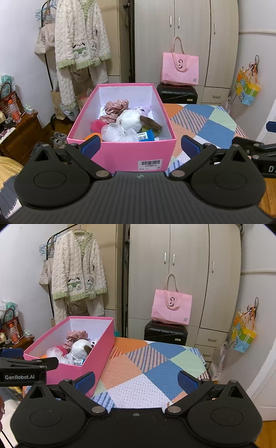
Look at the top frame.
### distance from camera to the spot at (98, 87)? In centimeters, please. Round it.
Approx. 45 cm.

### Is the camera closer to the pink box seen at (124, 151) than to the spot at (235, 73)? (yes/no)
Yes.

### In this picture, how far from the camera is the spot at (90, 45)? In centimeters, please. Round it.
Approx. 91 cm.

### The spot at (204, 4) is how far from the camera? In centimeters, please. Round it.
Approx. 77 cm.

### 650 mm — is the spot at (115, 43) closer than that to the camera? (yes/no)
No.

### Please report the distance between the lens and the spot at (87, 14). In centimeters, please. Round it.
Approx. 78 cm.

